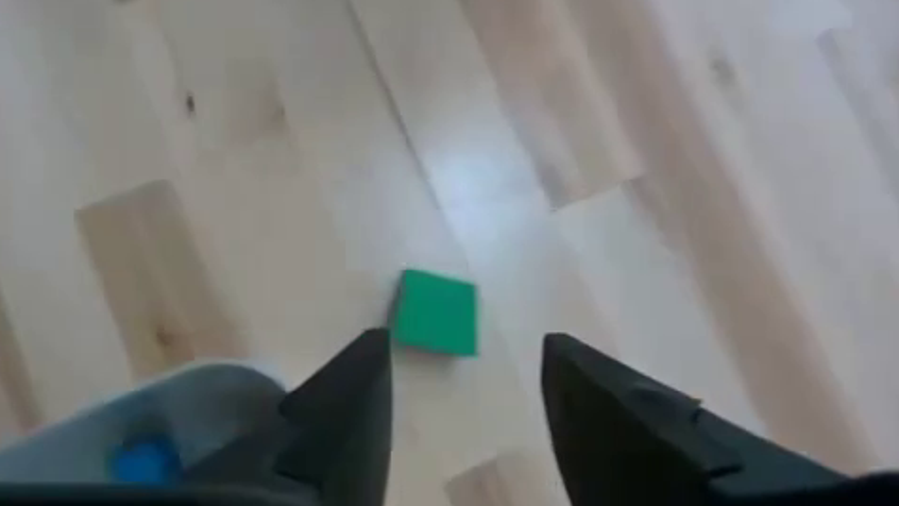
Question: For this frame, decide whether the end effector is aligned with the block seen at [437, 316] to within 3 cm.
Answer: no

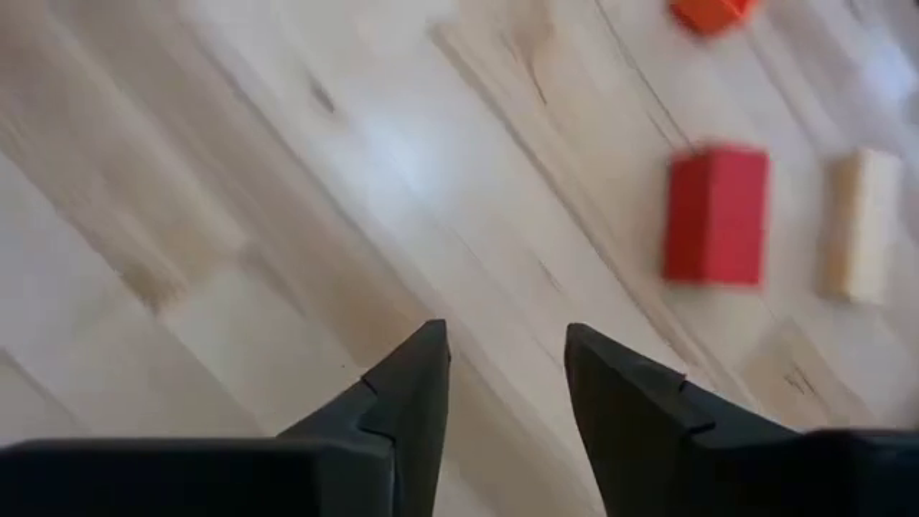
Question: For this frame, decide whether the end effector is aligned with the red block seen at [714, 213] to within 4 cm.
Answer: no

